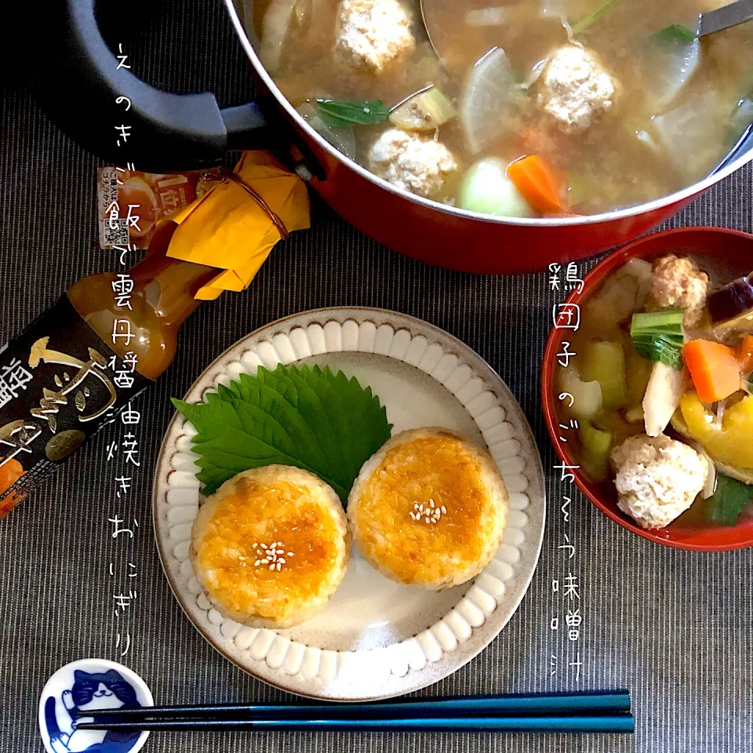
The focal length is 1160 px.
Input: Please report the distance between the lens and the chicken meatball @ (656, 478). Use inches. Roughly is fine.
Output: 17 inches
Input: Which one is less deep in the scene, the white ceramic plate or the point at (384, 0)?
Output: the point at (384, 0)
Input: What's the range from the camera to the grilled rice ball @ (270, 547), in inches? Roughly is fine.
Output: 18 inches
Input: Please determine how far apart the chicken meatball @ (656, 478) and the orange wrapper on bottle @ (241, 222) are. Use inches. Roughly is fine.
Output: 7 inches
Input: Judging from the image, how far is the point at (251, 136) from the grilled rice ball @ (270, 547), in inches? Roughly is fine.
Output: 6 inches
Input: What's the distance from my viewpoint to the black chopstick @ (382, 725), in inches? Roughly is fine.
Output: 18 inches
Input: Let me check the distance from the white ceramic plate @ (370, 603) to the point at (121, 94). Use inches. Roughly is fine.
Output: 9 inches
